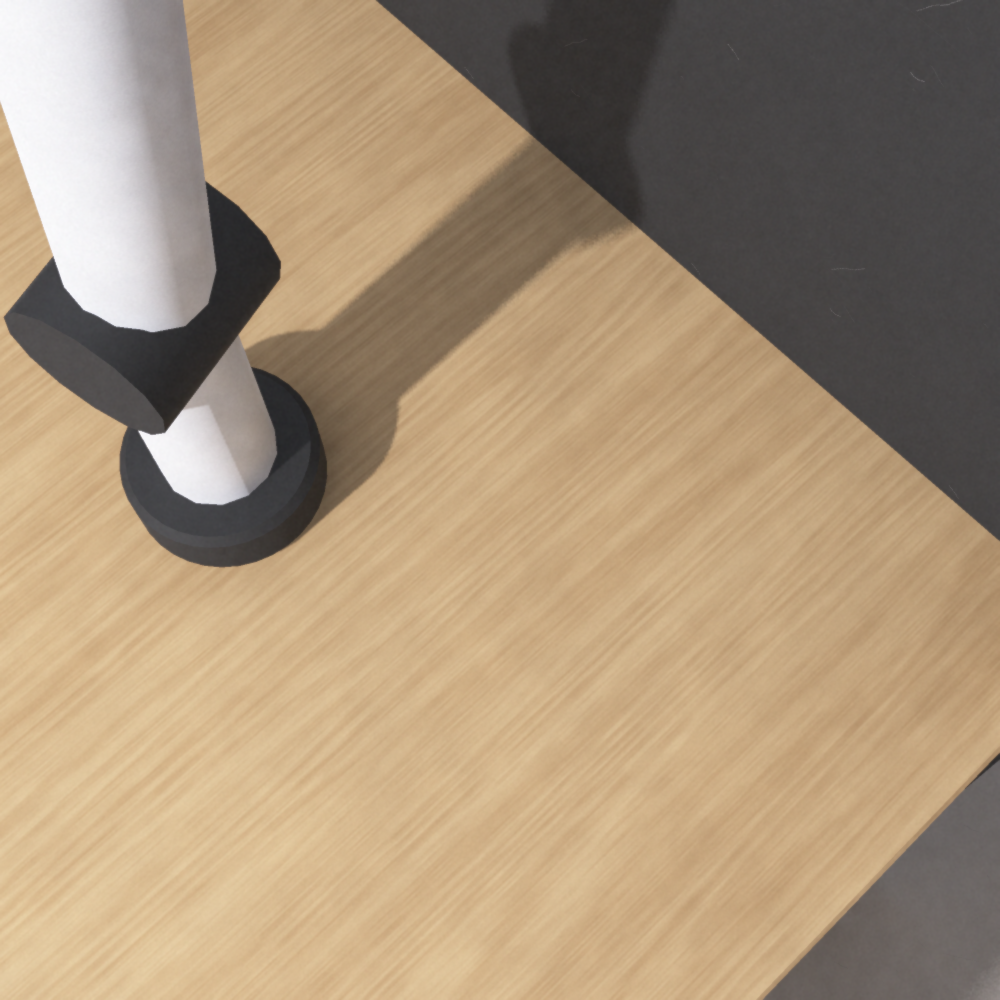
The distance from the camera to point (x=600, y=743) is 72.4 cm.
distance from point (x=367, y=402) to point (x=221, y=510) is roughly 10.3 cm
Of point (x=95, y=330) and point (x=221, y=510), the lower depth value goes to point (x=95, y=330).
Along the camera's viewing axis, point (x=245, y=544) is 73.6 cm out.
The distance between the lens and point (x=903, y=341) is 70.1 cm.
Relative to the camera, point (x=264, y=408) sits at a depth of 72.1 cm.
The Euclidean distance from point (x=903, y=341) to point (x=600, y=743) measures 23.0 cm.
